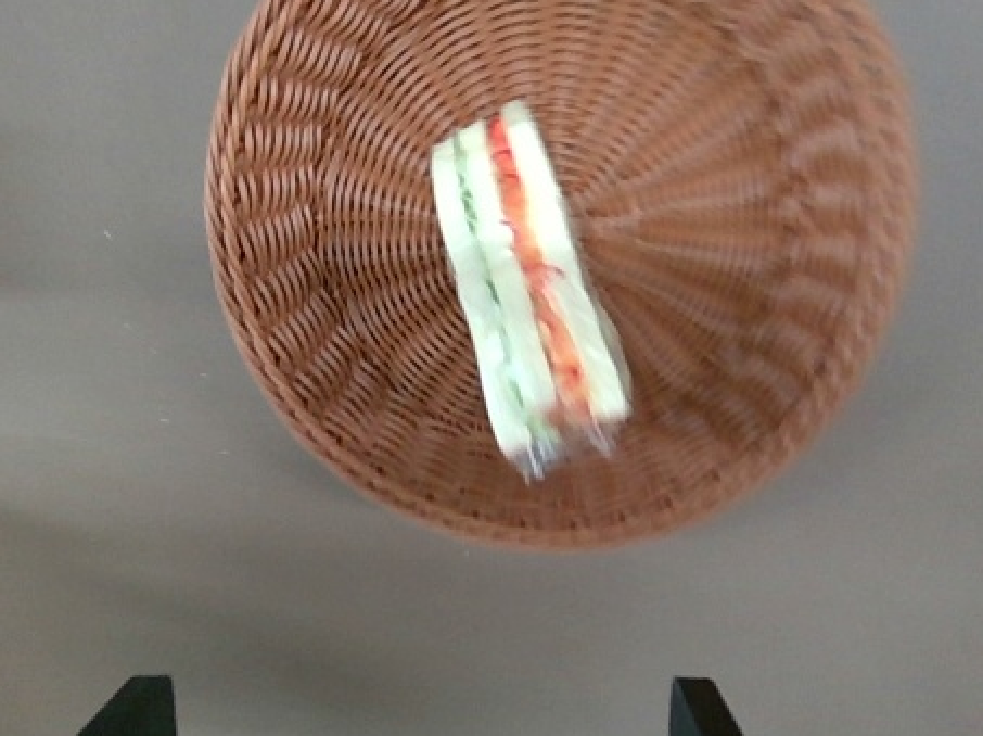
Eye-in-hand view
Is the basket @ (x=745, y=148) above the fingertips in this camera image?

Yes

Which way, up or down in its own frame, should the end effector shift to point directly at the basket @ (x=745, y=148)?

Up

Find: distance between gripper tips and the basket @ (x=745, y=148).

12 inches

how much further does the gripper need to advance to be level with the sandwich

7 inches

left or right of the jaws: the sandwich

Right

